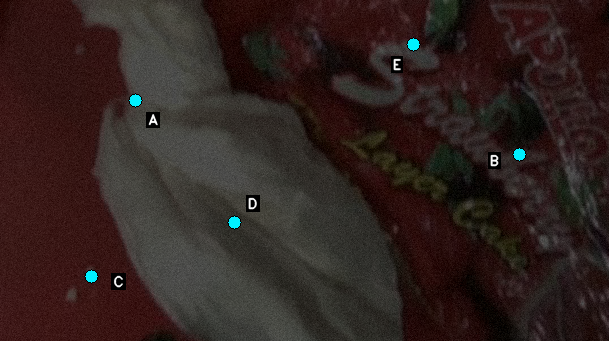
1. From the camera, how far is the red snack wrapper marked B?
126 mm.
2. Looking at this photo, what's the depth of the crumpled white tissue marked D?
Approximately 106 mm.
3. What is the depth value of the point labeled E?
Approximately 118 mm.
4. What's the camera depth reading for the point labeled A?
Estimated at 109 mm.
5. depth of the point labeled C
The depth is 132 mm.
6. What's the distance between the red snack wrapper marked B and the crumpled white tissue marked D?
It's about 52 mm.
